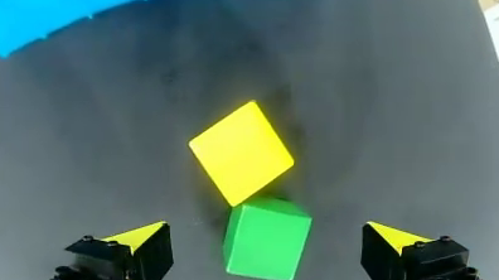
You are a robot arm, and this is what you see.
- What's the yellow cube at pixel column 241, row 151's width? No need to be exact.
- 3 cm
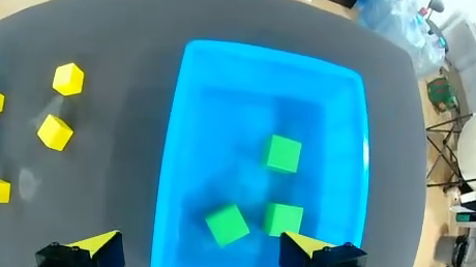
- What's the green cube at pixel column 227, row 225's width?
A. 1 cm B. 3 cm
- B
